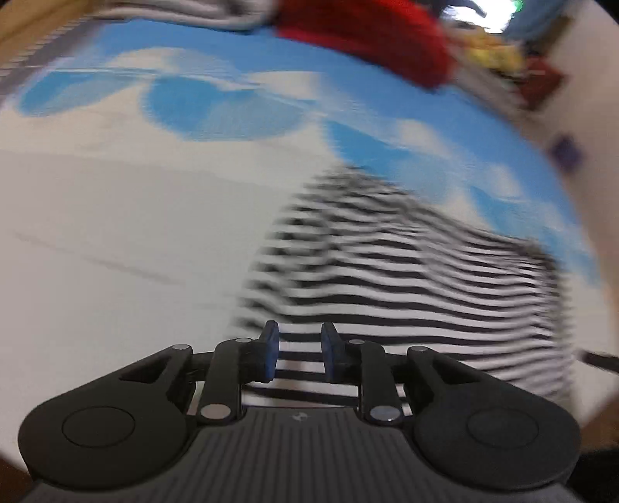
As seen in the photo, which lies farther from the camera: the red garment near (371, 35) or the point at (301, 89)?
The red garment near (371, 35) sits farther back.
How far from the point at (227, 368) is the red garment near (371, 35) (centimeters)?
About 86.8 centimeters.
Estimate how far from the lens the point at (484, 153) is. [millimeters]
I'd estimate 614 millimeters.
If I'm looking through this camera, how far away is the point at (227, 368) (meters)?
It's about 0.081 meters away.
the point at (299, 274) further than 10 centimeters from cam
yes
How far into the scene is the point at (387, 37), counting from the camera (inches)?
The point at (387, 37) sits about 23.9 inches away.
